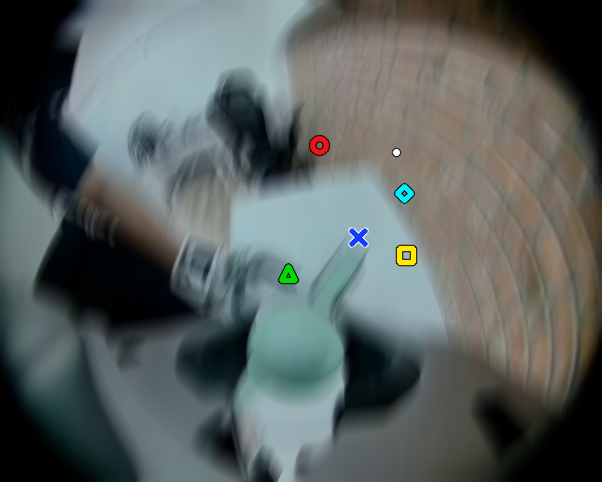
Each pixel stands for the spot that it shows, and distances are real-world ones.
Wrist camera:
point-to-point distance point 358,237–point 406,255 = 0.166 m
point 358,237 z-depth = 0.422 m
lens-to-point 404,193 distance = 0.403 m
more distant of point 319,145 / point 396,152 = point 319,145
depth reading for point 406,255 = 0.380 m
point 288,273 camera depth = 0.257 m
